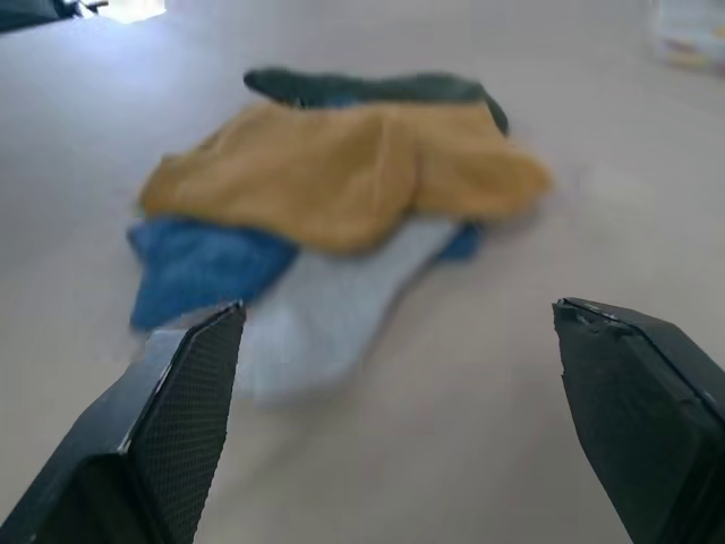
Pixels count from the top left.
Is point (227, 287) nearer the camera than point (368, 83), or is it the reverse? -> That would be point (227, 287).
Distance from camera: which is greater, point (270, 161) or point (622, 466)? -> Point (270, 161) is the more distant one.
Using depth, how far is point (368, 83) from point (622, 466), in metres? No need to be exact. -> I get 0.27 m.
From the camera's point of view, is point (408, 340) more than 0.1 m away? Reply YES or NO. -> YES.
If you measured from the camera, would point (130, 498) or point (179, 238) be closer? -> Going with point (130, 498).
